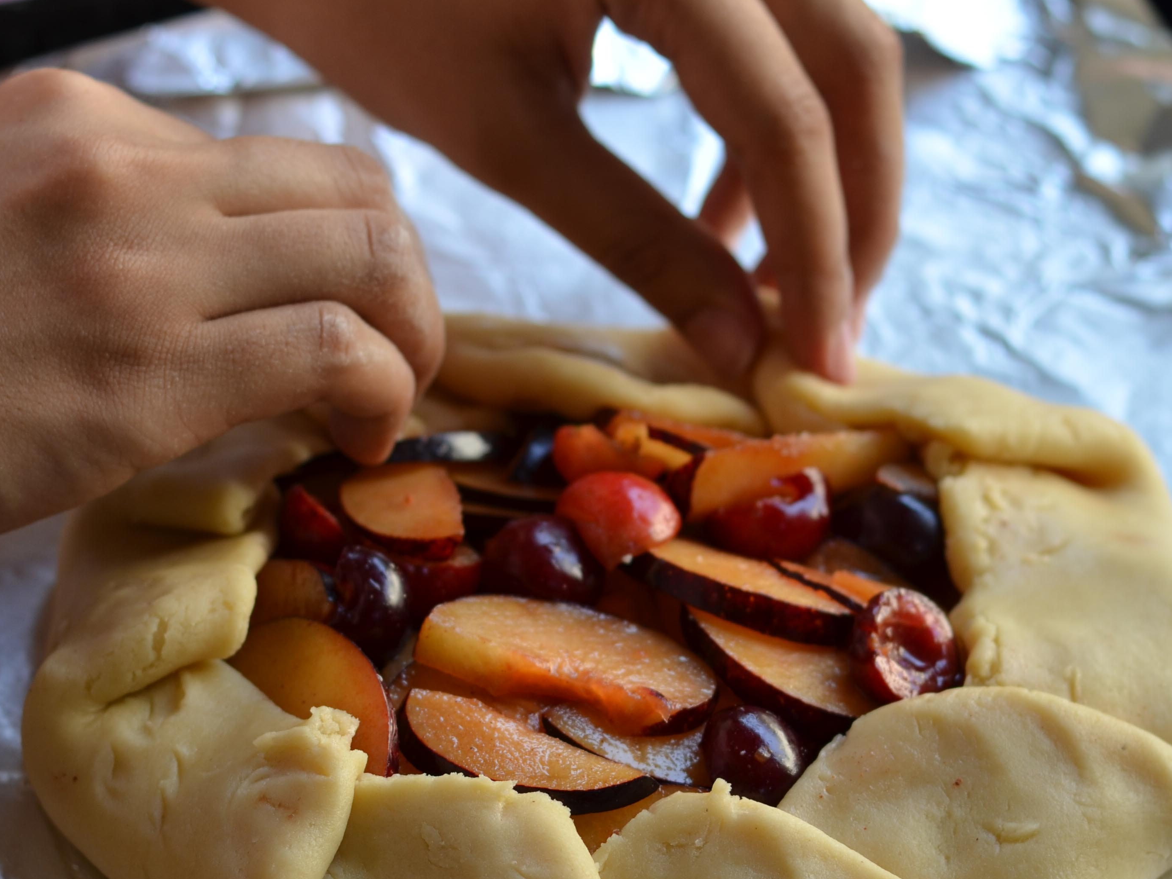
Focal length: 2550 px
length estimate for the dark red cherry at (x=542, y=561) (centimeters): 2.2
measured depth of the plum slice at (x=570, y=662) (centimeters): 44.3
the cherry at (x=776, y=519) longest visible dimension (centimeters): 2.3
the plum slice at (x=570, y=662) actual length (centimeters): 5.2
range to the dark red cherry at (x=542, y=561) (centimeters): 46.0
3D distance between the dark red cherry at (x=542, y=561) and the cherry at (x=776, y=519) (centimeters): 4.5
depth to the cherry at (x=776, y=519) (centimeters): 47.1
